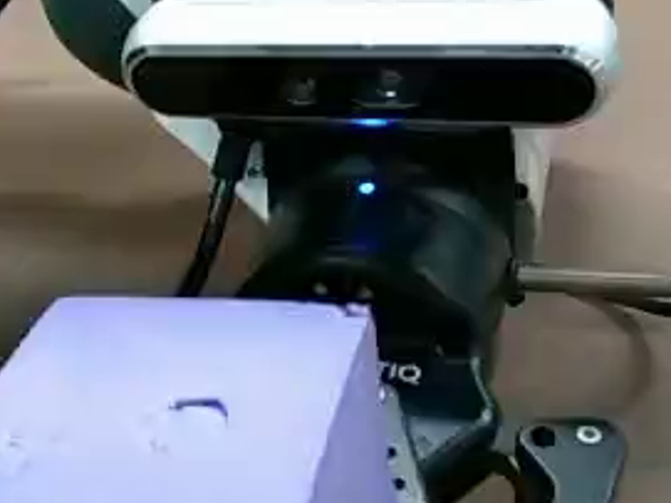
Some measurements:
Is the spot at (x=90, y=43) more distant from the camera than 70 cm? no
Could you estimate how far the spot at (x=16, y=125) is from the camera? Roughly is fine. 55 cm
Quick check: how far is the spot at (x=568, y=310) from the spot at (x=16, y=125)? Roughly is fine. 35 cm
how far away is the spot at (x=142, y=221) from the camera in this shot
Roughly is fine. 44 cm
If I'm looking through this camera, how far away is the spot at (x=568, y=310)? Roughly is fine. 36 cm
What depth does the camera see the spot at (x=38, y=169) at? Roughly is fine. 50 cm
